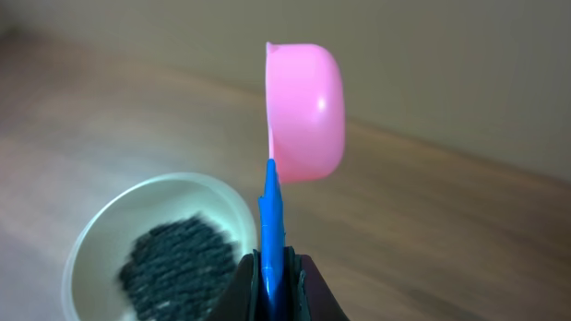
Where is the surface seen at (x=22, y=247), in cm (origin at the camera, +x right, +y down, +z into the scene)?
(-34.4, 11.4, 38.1)

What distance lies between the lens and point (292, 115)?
0.124 meters

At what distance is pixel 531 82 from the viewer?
34.3cm

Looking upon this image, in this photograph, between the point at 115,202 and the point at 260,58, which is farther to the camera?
the point at 260,58

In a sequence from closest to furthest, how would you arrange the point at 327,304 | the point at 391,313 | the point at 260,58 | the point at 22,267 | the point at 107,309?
the point at 327,304
the point at 107,309
the point at 391,313
the point at 22,267
the point at 260,58

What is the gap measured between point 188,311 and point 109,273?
0.093 m

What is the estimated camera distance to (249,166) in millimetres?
448

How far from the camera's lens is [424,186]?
0.421 m

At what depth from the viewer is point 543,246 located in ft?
1.209

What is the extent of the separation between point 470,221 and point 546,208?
105mm

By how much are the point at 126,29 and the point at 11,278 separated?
0.448 metres

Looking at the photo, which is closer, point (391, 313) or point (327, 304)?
point (327, 304)

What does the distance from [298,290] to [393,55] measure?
38.0 centimetres

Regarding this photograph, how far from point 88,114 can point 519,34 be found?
2.087ft

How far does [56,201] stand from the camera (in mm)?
420

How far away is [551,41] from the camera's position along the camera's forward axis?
0.307 meters

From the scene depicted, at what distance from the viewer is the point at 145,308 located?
0.294 meters

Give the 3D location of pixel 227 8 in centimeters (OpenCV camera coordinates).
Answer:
(-8.6, -22.5, 43.8)

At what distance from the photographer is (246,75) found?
52.2 centimetres

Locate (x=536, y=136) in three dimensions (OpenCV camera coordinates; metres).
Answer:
(0.325, -0.030, 0.390)

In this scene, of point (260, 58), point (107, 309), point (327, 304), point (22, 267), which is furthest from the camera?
point (260, 58)

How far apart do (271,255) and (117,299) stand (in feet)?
0.970

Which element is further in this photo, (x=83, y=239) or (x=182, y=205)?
(x=182, y=205)
